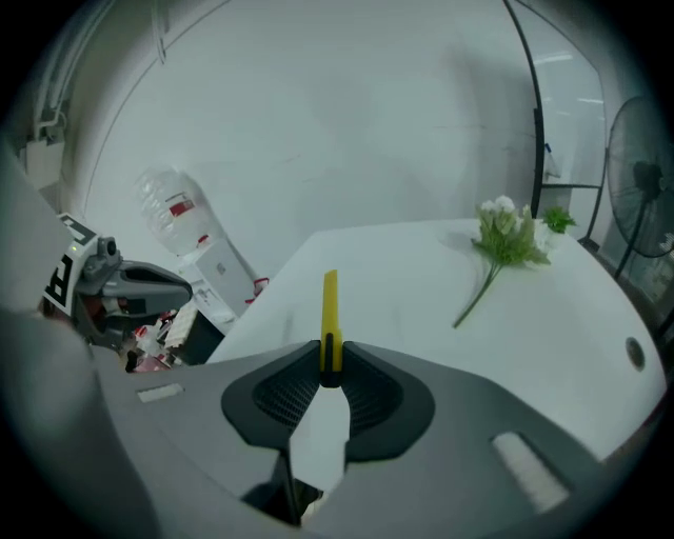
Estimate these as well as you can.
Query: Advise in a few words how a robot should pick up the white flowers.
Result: Grip the stem gently.
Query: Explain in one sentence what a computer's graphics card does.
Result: A graphics card processes and renders the images shown on a computer's display.
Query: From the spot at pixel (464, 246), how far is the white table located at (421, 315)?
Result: ~0.226 meters
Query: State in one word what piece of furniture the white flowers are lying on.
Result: Table
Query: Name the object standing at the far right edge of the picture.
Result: It is a dark standing fan.
